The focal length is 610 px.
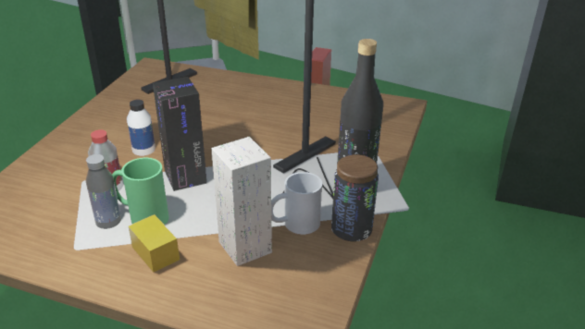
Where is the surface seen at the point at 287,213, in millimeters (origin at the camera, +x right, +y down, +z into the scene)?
(-9, 87, 1092)

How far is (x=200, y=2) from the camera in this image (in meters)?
1.332

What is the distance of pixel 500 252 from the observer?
8.035 feet

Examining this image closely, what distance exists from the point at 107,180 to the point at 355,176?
0.432 metres

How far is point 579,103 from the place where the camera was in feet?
7.816

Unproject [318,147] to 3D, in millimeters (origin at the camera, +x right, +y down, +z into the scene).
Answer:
(56, -36, 1318)

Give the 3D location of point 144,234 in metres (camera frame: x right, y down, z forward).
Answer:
(-0.251, 0.119, 1.017)

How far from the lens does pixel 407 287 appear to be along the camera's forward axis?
2.280m

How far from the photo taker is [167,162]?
3.915 ft

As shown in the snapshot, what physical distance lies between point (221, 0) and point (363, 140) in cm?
43.7

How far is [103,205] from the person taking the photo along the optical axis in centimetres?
107.2

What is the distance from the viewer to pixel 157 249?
992 mm

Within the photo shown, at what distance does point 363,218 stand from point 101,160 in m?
0.464

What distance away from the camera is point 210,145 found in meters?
1.343

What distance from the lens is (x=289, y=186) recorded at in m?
1.100
